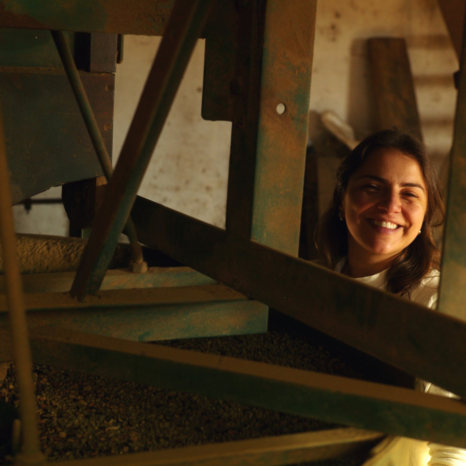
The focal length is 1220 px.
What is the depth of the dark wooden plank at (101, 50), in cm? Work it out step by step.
Endpoints: (103, 33), (103, 72)
Real size ≈ 6.8 cm
Apparent size = 72 - 33 = 39 px
Distance from the camera = focal length * real size / apparent size = 1220 * 6.8 / 39 = 212.7 cm
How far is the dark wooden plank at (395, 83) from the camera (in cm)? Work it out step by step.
Endpoints: (368, 39), (421, 141)
Real size ≈ 41.2 cm
Apparent size = sqrt((421 - 368)^2 + (141 - 39)^2) = 115 px
Distance from the camera = focal length * real size / apparent size = 1220 * 41.2 / 115 = 437.1 cm
